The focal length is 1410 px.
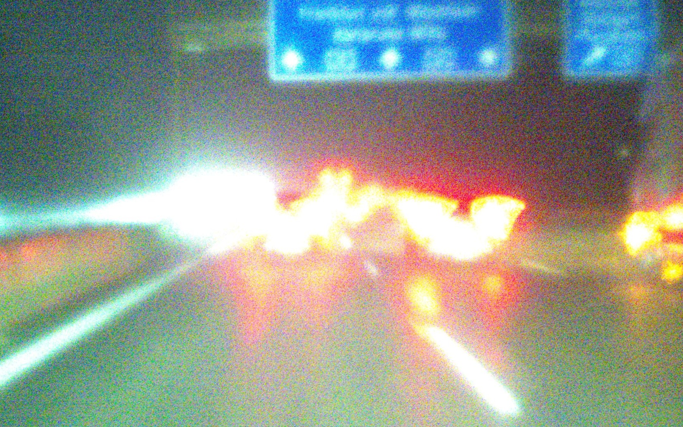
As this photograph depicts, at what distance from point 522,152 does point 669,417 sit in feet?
147

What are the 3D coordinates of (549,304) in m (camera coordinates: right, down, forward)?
(8.04, 3.49, 54.75)

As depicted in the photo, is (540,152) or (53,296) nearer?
(53,296)

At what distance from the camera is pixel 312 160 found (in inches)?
2130

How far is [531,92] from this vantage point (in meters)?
53.9

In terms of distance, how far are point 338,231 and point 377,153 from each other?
80.8ft

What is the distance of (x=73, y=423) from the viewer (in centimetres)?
947

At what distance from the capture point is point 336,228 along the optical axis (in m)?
29.7

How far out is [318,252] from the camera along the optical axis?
29.5 metres

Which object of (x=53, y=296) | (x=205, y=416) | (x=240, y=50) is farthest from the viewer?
(x=240, y=50)

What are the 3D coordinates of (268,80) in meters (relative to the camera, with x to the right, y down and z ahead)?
(-2.79, -5.03, 53.74)

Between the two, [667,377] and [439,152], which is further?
[439,152]

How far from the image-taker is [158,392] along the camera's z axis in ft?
36.2

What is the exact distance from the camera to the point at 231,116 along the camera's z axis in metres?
53.9

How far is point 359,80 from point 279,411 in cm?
4430

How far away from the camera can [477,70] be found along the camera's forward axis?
54.0 meters

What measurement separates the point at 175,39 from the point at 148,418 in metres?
45.5

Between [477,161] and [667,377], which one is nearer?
[667,377]

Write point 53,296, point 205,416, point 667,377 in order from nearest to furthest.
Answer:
point 205,416
point 667,377
point 53,296

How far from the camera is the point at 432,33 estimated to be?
53.9 meters

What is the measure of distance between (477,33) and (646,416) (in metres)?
44.9

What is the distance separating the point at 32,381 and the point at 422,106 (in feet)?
141

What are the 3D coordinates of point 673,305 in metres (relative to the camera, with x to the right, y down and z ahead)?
(12.61, 3.48, 53.93)
